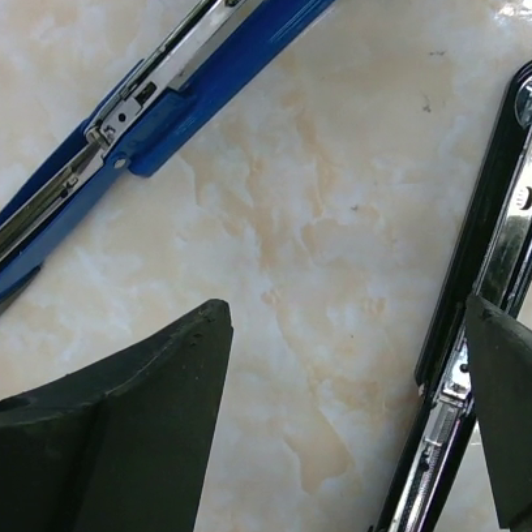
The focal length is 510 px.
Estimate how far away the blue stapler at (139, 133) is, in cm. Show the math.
Real size ≈ 3.8 cm
Edge pixels: (104, 98), (165, 160)
Apparent size = √((165 - 104)² + (160 - 98)²) = 87 px
Distance from the camera = focal length · real size / apparent size = 510 · 3.8 / 87 = 22.3 cm
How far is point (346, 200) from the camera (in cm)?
23.3
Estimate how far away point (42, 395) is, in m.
0.080
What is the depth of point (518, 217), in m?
0.196
